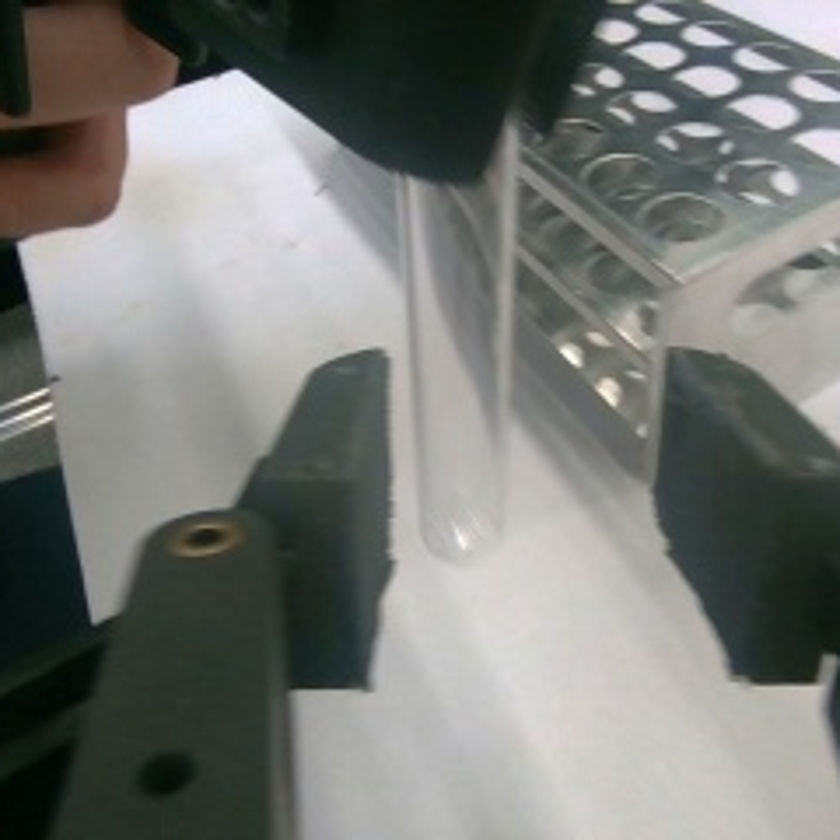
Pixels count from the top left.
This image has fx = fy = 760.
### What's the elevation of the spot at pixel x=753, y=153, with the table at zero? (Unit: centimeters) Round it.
Around 7 centimeters.

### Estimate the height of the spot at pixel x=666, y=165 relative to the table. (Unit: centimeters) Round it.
Around 7 centimeters.

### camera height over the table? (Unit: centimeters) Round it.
Around 18 centimeters.

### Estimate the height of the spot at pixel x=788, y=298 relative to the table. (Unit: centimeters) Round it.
Around 5 centimeters.

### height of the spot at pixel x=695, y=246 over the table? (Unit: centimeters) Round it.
Around 7 centimeters.

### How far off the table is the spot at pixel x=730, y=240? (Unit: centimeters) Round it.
Around 7 centimeters.

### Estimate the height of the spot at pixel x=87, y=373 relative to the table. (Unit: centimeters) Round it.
Around 0 centimeters.

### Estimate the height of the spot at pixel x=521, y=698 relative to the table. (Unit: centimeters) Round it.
Around 0 centimeters.

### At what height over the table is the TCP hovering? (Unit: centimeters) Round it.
Around 9 centimeters.

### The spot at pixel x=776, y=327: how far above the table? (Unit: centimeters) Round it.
Around 4 centimeters.

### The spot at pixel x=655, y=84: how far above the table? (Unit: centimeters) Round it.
Around 7 centimeters.

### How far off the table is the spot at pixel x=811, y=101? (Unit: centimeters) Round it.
Around 7 centimeters.

